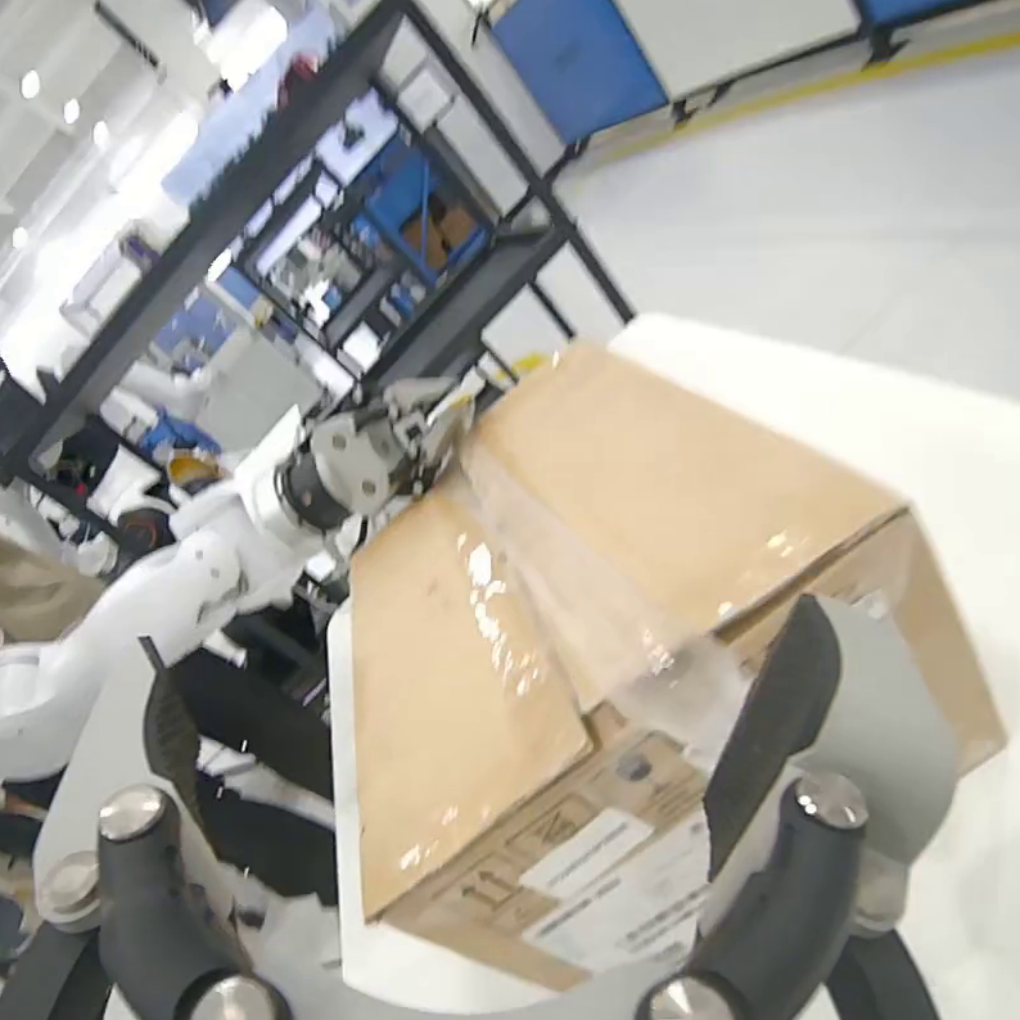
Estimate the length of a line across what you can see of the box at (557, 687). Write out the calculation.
True size ≈ 23.4 cm
Edges: (360, 807), (885, 489)
Size in the image = √((885 − 360)² + (807 − 489)²) = 614 px
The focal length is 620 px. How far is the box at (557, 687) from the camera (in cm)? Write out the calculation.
Distance = focal length × true size / size in the image = 620 × 23.4 / 614 = 23.6 cm
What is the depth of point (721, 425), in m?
0.259
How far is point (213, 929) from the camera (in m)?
0.066
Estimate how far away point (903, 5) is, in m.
1.678
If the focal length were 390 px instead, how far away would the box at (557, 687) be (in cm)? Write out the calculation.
Distance = focal length × true size / size in the image = 390 × 23.4 / 614 = 14.9 cm
